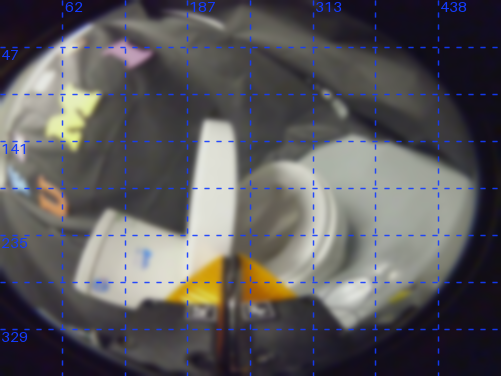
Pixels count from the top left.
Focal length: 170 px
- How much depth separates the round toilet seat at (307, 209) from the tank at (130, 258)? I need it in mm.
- 69 mm
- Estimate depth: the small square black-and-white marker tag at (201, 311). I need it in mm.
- 57 mm
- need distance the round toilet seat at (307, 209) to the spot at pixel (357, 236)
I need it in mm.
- 407 mm
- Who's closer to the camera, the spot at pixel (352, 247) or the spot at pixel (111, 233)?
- the spot at pixel (111, 233)
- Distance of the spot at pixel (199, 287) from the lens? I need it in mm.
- 87 mm
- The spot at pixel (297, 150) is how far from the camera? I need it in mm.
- 1035 mm
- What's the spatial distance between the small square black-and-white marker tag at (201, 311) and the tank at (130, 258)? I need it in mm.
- 461 mm
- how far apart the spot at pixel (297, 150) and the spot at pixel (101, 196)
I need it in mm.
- 1326 mm
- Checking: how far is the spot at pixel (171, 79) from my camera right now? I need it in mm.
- 613 mm
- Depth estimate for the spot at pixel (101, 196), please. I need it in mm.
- 762 mm
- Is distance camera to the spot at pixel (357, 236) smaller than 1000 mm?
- yes
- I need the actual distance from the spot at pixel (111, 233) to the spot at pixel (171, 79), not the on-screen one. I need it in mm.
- 852 mm
